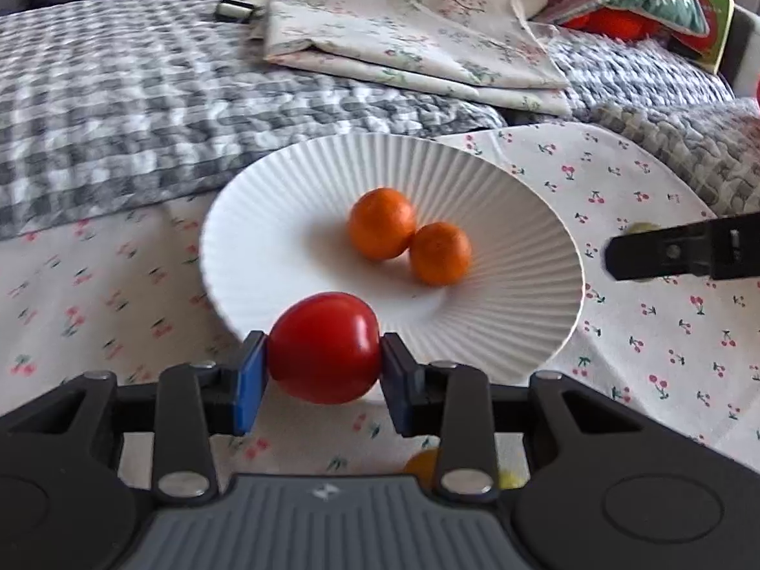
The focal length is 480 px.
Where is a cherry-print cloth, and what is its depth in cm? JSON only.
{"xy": [8, 313], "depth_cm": 25.1}
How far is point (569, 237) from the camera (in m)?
0.264
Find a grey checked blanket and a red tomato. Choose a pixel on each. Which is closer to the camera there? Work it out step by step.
Grey checked blanket: at (41, 106), depth ≈ 32.5 cm
Red tomato: at (325, 356), depth ≈ 13.2 cm
Depths: 13.2 < 32.5
Closer: red tomato
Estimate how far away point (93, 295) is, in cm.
26.6
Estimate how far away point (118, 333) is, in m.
0.247
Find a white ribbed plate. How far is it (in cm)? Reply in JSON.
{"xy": [519, 196], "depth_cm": 30.2}
